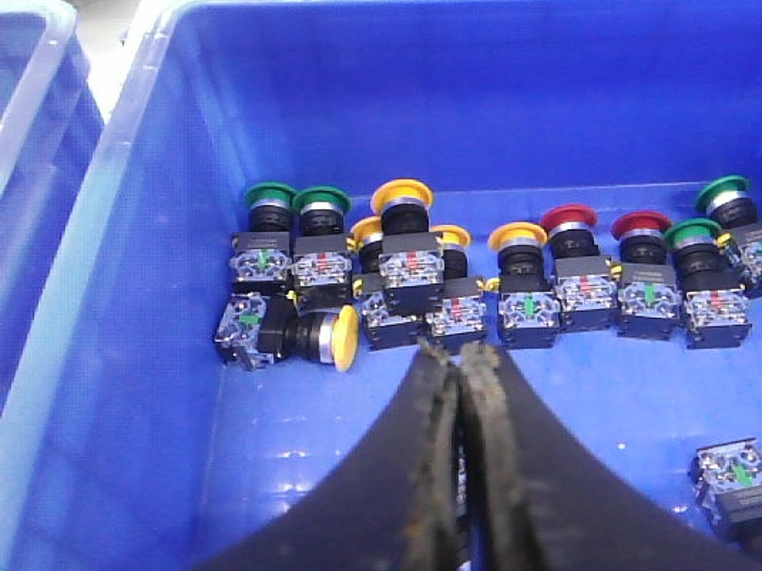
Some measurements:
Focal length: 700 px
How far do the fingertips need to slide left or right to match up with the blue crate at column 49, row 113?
Left 19.0 cm.
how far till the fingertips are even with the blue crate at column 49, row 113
24.2 cm.
